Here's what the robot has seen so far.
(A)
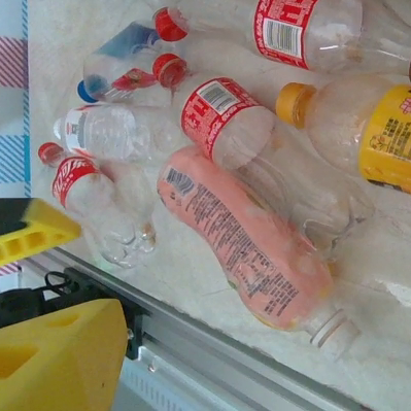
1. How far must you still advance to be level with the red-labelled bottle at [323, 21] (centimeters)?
The along-axis distance from the fingertips to the red-labelled bottle at [323, 21] works out to 19.0 centimeters.
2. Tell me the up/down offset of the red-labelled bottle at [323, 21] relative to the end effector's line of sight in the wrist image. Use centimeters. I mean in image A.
The vertical component of the red-labelled bottle at [323, 21]'s offset from the gripper axis, in the wrist image, is 4.3 centimeters up.
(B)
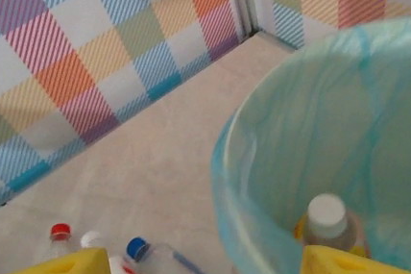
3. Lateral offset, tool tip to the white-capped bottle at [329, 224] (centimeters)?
Measured sideways from the fingers, the position of the white-capped bottle at [329, 224] is 10.3 centimeters right.
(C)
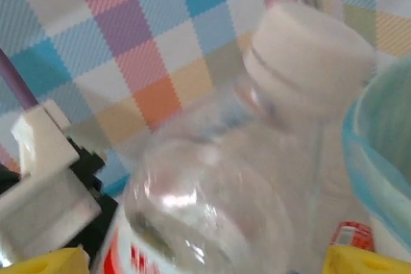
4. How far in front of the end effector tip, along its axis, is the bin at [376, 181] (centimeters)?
In the gripper's forward direction, the gap from the tips to the bin at [376, 181] measures 16.2 centimeters.
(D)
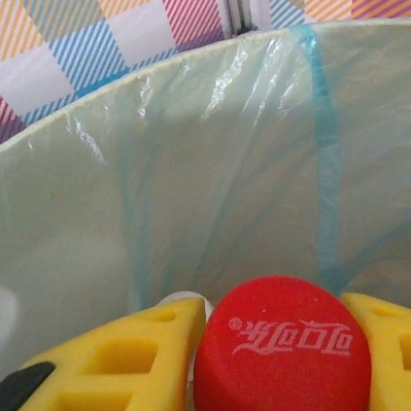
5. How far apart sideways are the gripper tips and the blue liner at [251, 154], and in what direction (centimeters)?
Centering the tool tip on the blue liner at [251, 154] calls for a sideways translation of 0.7 centimeters left.
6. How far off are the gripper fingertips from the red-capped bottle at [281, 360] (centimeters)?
The gap from the gripper tips to the red-capped bottle at [281, 360] is around 2.7 centimeters.
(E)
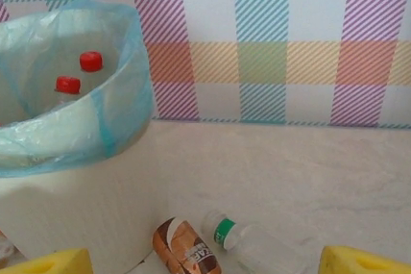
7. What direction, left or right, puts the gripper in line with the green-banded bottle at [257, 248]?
From the hand's current position, the green-banded bottle at [257, 248] is to the right.
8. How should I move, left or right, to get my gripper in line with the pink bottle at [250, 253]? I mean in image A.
Aligning the TCP with the pink bottle at [250, 253] requires a shift to the left.
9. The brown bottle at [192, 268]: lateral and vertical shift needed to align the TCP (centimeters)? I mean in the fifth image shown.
To center the brown bottle at [192, 268] on the tool axis, the gripper moves 1.0 centimeters left and 29.5 centimeters down.
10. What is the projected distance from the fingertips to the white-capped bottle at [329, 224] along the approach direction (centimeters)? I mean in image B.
Along where the gripper points, the separation between its tips and the white-capped bottle at [329, 224] is 17.0 centimeters.
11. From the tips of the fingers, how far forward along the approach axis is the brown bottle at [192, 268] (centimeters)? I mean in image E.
Measured along the approach axis, the fingertips are short of the brown bottle at [192, 268] by 27.3 centimeters.
